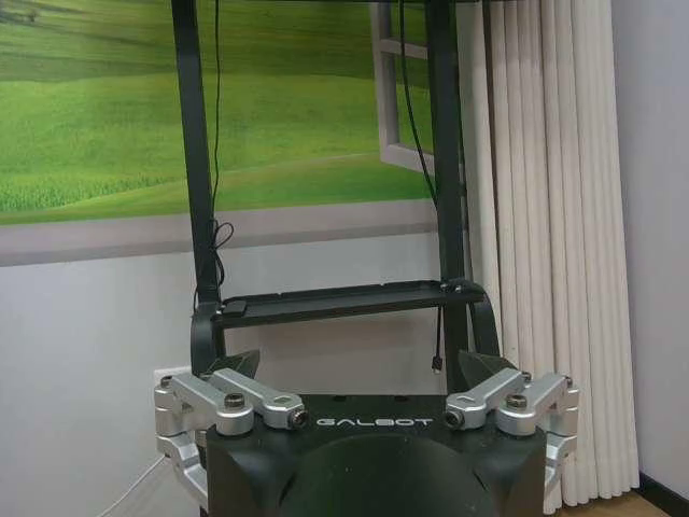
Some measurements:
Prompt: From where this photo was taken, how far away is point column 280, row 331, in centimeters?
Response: Approx. 98.6 centimeters

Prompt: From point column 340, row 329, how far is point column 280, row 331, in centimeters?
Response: Approx. 14.4 centimeters

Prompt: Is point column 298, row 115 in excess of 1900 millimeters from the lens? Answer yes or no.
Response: No

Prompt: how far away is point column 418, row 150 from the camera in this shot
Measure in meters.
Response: Approx. 1.028 meters

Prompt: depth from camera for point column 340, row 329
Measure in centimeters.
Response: Approx. 101.7 centimeters

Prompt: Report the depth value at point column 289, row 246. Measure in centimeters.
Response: Approx. 98.0 centimeters

